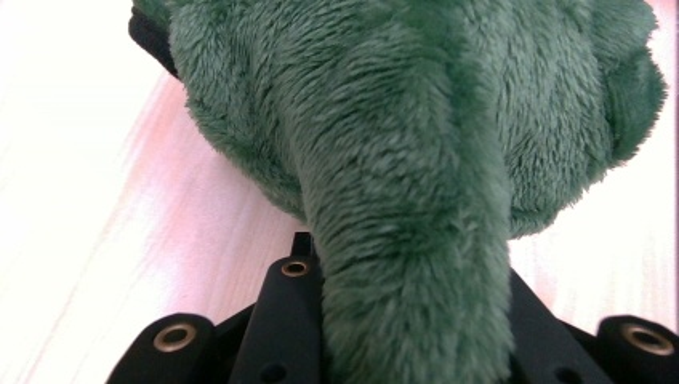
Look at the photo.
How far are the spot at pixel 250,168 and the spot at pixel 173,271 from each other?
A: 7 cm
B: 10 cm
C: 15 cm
B: 10 cm
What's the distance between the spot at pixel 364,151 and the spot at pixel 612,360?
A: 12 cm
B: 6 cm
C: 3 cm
B: 6 cm
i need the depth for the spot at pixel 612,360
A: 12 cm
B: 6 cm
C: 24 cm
B: 6 cm
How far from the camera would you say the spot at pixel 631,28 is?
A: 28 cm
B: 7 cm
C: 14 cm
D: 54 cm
B: 7 cm
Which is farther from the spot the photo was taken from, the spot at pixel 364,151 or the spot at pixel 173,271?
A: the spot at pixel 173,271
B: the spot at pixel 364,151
A: the spot at pixel 173,271
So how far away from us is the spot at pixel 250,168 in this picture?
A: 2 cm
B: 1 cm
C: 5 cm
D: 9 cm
D: 9 cm
